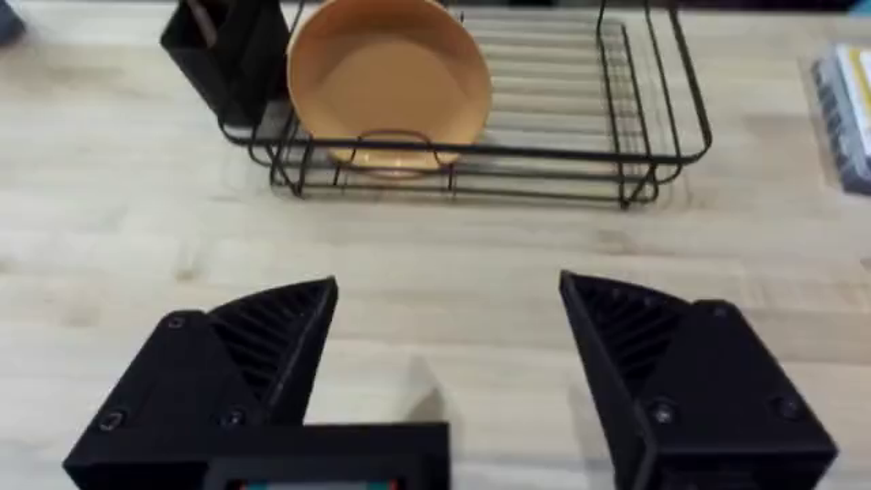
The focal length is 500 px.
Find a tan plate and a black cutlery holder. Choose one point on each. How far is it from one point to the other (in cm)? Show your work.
Tan plate: at (388, 75), depth ≈ 44.6 cm
Black cutlery holder: at (227, 68), depth ≈ 43.6 cm
Gap across the image ≈ 14.0 cm
Depth gap = 44.6 − 43.6 = 1.0 cm
Straight-line distance = √(gap across the image² + depth gap²) = √(14.0² + 1.0²) = 14.0 cm
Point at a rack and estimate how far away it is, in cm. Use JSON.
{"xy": [596, 123], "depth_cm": 53.5}
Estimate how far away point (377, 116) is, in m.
0.47
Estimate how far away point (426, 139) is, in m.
0.48
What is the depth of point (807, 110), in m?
0.54
